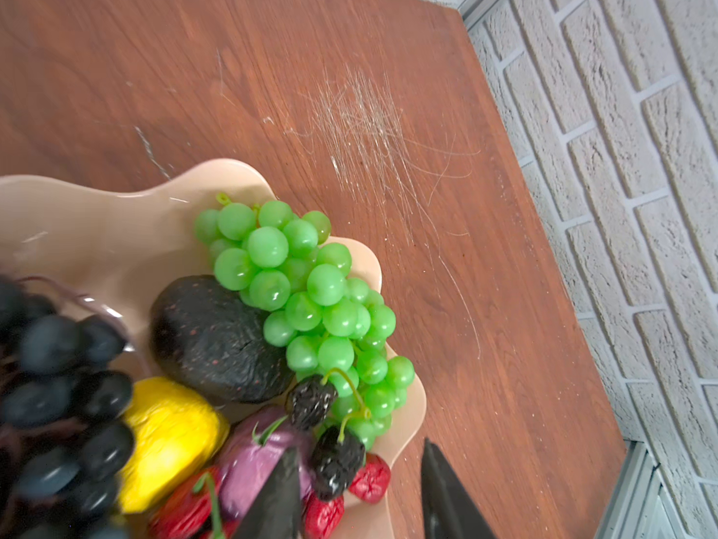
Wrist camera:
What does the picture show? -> It shows a wavy-edged tray of fake-looking fruit on a brown wooden surface beside a white brick-patterned wall, seen from above a gripper.
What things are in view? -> Green grapes, dark grapes, a dark avocado-like fruit, a yellow fruit, a purple item, small red and black fruits, a pale tray, a wooden surface, a white brick-patterned wall and dark gripper fingers.
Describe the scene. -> A pale, wavy-edged tray holds what looks like artificial fruit, including green and dark grapes, a dark avocado-like fruit and a yellow one. It sits on a reddish-brown wooden surface with a patch of light scratches or fibres. A white brick-patterned wall is on the right, and dark gripper tips show at the bottom.
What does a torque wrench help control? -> How tightly a bolt is turned
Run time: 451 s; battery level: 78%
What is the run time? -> 451 s
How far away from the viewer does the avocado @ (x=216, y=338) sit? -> approx. 6.5 inches
